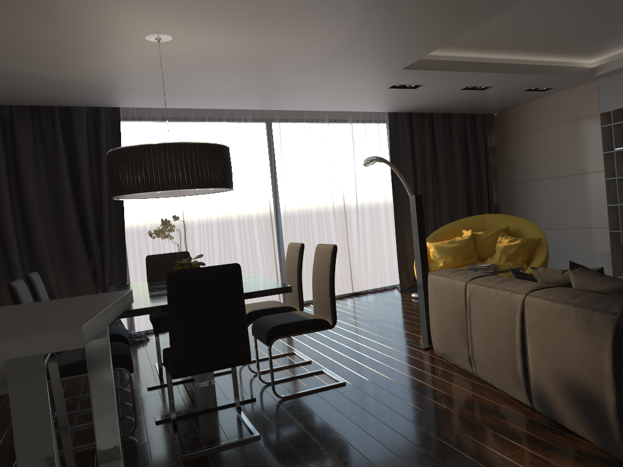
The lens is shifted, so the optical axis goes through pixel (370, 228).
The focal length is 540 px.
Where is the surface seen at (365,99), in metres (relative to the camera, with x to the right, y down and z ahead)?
(-0.05, -1.53, 6.36)

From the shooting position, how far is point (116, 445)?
161cm

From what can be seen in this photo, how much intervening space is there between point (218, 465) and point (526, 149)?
20.8 ft

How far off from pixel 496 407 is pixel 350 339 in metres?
2.14

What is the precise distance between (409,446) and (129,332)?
4.17 m

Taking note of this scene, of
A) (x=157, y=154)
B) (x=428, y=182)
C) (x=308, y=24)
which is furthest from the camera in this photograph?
(x=428, y=182)

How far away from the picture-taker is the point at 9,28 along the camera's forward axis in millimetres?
3305

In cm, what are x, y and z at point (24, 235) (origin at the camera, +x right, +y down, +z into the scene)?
(-351, 8, 542)

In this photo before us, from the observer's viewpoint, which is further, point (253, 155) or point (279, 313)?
point (253, 155)

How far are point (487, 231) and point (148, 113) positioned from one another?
4.18m

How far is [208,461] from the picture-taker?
105 inches

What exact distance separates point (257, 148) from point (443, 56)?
270 cm

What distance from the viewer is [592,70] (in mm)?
6262

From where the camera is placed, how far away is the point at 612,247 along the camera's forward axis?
21.5 ft

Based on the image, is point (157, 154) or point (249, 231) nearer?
point (157, 154)

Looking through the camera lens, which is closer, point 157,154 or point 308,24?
point 157,154

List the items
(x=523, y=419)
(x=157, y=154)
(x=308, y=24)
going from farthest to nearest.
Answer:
(x=308, y=24) > (x=157, y=154) > (x=523, y=419)

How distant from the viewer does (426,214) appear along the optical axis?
788 cm

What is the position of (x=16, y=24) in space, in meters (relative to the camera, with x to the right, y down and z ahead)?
(-2.15, -1.24, 3.25)

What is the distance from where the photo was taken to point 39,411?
1.00 m

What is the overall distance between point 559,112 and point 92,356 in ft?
21.9

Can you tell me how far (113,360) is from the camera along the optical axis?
3.06 m

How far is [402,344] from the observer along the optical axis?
4622mm
